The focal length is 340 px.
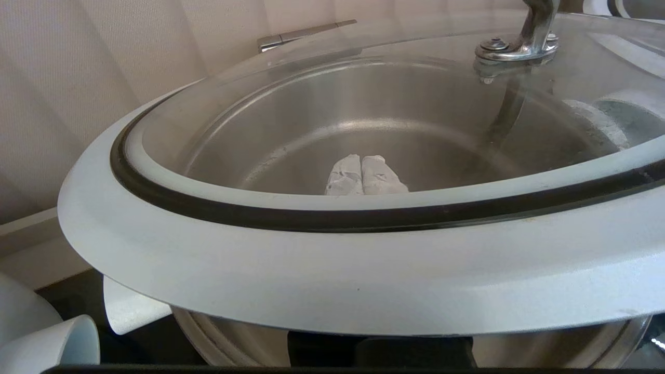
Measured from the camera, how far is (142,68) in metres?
0.337

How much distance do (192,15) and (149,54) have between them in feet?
0.189

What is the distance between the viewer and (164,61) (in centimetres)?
34.1

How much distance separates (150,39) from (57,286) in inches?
10.15

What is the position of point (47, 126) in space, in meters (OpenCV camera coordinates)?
(-0.285, -0.066, 0.336)

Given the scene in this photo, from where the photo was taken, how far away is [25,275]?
0.341 m

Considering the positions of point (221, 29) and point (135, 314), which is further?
point (221, 29)

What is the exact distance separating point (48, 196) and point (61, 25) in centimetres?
19.3

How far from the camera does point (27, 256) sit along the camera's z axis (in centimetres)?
35.6

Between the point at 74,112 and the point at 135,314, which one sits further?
the point at 74,112

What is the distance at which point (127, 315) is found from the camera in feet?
0.690

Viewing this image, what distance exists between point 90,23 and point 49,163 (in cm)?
16.0

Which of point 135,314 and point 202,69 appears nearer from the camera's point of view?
point 135,314

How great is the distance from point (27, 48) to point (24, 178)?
14.4 cm

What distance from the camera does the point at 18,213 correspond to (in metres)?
0.377

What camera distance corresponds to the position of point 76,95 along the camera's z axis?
329 millimetres

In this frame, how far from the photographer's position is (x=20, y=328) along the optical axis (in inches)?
9.43

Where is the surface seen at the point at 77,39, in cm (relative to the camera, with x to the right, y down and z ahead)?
(-22.9, -13.8, 30.2)

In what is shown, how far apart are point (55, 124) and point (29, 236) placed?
12.5 cm

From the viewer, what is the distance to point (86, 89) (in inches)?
12.97

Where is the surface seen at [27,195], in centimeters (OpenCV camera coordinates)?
(-33.6, 0.3, 37.0)
